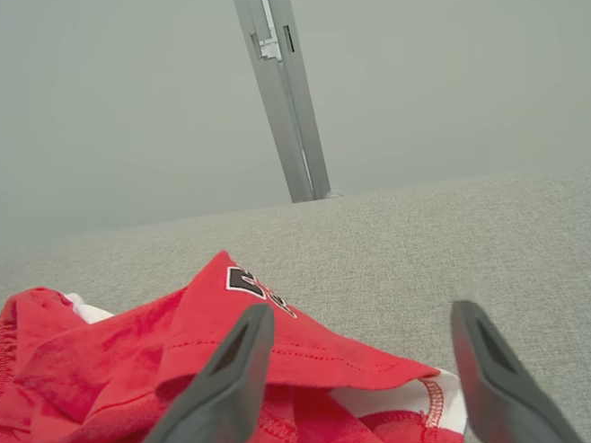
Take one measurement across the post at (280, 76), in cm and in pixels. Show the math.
Real span ≈ 7.8 cm
Edge pixels: (256, 82), (306, 71)
Span in the image = √((306 - 256)² + (82 - 71)²) = 51 px
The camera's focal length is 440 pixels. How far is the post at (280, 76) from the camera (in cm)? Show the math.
Depth = focal length × real span / span in the image = 440 × 7.8 / 51 = 67.3 cm
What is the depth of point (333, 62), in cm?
65.5
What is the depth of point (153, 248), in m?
0.408
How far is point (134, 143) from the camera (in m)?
0.737
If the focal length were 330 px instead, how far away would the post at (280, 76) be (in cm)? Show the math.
Depth = focal length × real span / span in the image = 330 × 7.8 / 51 = 50.5 cm
